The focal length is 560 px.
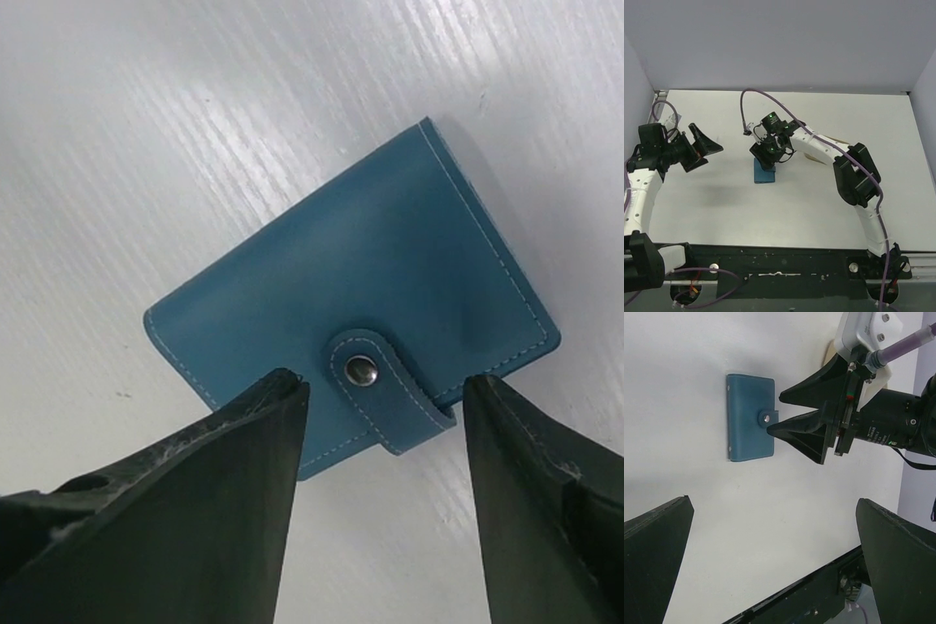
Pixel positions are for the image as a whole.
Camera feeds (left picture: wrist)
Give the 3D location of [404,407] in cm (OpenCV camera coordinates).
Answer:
(2.8, 2.9, 16.6)

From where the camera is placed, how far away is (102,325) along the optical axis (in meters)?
0.205

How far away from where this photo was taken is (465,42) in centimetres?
14.5

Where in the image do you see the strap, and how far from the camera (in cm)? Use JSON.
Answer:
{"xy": [399, 397], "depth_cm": 16.4}

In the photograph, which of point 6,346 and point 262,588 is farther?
point 6,346

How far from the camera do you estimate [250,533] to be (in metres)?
0.095

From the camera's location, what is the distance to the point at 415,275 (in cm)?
15.4

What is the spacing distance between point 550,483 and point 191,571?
0.152 feet

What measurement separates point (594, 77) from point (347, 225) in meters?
0.077

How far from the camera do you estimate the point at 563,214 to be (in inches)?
6.00

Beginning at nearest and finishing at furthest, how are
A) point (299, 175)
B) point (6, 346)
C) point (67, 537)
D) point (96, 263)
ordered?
point (67, 537), point (299, 175), point (96, 263), point (6, 346)

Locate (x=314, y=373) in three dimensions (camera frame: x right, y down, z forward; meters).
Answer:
(0.001, 0.019, 0.171)

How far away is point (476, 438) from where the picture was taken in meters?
0.126

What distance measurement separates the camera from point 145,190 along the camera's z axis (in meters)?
0.183

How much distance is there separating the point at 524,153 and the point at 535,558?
0.112 meters

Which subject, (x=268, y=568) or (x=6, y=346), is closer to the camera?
(x=268, y=568)

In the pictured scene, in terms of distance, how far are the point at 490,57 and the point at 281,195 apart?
7.1cm

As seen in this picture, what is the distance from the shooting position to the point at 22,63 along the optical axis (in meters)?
0.179
